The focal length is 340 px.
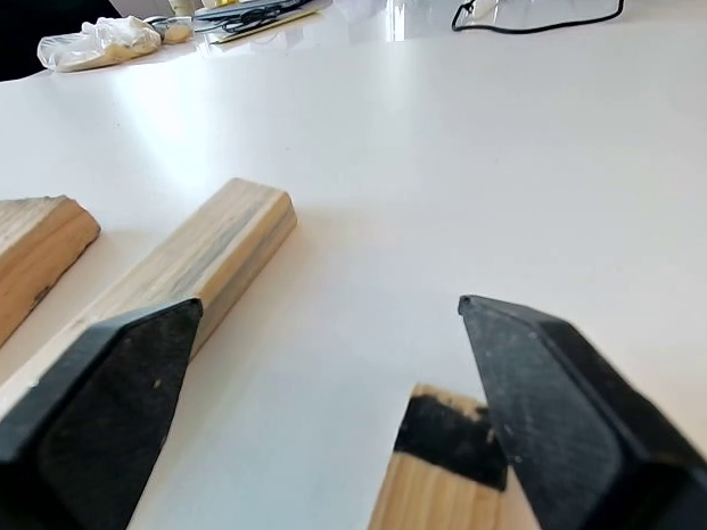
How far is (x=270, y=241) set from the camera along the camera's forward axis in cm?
15.8

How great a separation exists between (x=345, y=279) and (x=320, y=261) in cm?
1.7

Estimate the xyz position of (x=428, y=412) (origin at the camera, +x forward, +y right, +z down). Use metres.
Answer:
(0.093, 0.020, 0.040)

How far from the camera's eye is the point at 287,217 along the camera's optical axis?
16.7 cm

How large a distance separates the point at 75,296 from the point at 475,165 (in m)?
0.21

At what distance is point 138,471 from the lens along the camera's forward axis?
6.4cm

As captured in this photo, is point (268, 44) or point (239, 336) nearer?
point (239, 336)

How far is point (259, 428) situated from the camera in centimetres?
10.2

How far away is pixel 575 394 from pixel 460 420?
0.04 metres

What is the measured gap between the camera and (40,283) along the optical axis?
16.0 cm

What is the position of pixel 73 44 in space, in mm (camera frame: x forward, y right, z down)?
(551, -451, -355)

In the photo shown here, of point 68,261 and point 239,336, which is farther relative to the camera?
point 68,261

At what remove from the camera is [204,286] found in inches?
5.00

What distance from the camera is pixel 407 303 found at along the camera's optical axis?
0.13 metres

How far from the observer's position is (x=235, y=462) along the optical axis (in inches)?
3.78

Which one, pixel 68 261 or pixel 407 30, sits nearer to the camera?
pixel 68 261

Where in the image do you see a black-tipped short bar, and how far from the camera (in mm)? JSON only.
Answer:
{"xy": [435, 499], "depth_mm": 78}
